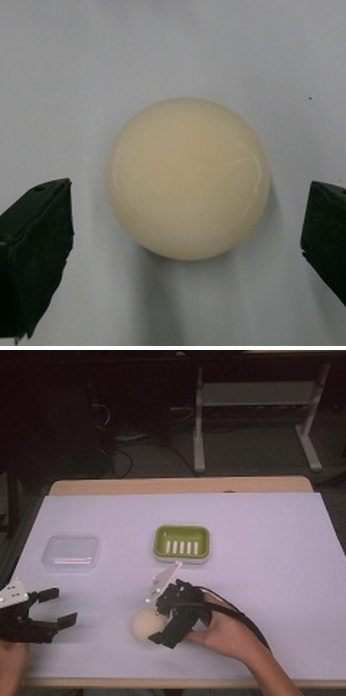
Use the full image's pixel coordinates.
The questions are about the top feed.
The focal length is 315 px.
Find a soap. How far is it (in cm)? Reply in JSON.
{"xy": [186, 178], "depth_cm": 11.4}
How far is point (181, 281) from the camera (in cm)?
14.0
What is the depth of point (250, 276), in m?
0.14
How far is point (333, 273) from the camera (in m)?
0.07
